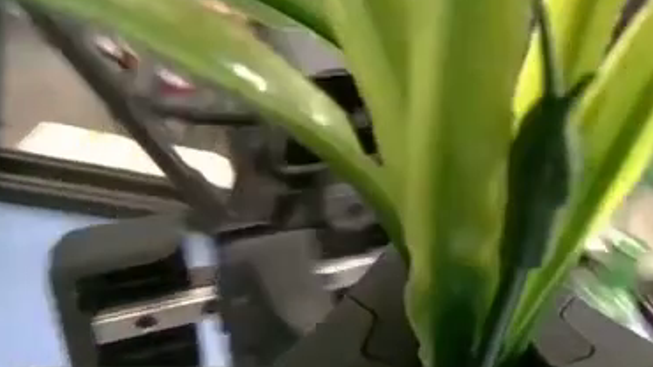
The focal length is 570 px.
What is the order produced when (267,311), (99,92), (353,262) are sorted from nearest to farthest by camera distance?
(267,311), (353,262), (99,92)

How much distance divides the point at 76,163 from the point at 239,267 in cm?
52.0

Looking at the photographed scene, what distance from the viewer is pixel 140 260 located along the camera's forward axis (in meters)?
0.178

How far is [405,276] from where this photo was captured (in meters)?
0.080

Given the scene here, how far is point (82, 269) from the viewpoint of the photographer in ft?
0.567

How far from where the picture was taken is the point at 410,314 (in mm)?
70

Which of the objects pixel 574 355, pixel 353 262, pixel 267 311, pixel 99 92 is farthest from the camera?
pixel 99 92

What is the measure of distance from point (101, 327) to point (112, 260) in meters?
0.021

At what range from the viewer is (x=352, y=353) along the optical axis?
0.062 meters

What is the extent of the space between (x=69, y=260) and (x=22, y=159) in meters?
0.507

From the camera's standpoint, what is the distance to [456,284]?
0.076 m

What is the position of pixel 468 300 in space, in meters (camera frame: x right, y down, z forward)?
(0.019, 0.016, 0.077)

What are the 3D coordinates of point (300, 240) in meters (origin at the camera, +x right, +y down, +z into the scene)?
(-0.007, 0.018, 0.184)

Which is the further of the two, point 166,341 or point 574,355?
point 166,341

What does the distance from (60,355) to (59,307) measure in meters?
0.297

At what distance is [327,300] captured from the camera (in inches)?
6.96

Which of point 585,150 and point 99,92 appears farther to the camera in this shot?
point 99,92

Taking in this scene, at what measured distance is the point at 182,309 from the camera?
0.622 ft

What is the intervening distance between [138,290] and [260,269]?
3.8cm

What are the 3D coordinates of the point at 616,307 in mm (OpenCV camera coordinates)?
(267, 115, 505)

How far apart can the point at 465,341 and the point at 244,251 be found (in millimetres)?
109

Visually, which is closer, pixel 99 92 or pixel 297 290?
pixel 297 290

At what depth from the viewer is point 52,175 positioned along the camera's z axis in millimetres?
611
